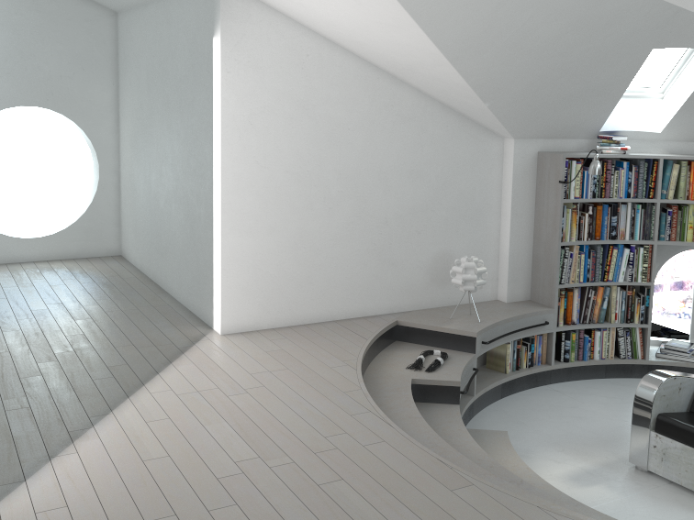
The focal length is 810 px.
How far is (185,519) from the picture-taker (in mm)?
3585

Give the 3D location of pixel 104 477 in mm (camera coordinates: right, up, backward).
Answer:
(-1133, -1014, -3960)

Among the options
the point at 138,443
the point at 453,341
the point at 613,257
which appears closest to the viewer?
the point at 138,443

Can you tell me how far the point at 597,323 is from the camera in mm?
7356

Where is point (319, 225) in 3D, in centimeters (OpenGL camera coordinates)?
(-22, 28, -643)

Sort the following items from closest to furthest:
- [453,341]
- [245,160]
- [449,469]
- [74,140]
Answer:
[449,469] < [245,160] < [453,341] < [74,140]

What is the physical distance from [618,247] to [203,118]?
3.80 m

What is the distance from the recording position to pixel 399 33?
5300 mm

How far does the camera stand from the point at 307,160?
20.6 ft

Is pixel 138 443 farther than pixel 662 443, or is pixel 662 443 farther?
pixel 662 443

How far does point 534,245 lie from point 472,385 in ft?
5.15

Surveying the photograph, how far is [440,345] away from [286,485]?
2863 mm

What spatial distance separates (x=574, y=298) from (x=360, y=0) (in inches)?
142

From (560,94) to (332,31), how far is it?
191cm

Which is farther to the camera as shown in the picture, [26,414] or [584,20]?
[584,20]

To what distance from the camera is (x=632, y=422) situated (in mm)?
5578

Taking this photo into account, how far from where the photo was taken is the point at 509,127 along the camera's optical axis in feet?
22.2

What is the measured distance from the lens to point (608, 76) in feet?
20.6

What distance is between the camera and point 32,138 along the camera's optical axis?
40.1 ft

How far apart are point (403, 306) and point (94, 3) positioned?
4.65 m

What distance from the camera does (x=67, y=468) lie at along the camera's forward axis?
4.06 m

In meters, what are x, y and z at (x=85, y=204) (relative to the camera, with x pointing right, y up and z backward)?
(-2.84, 0.62, -9.04)

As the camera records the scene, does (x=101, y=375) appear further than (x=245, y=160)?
No
